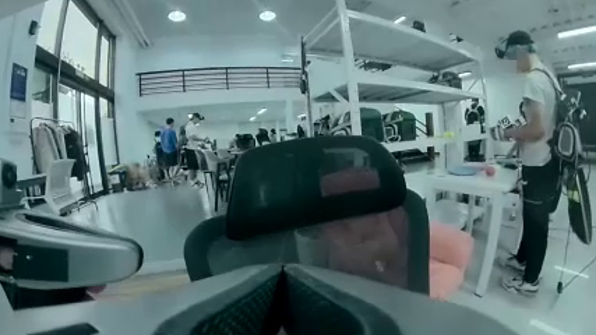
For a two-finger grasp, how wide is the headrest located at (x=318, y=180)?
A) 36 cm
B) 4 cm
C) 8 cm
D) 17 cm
D

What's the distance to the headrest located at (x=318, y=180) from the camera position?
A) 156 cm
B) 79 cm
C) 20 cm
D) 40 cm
D

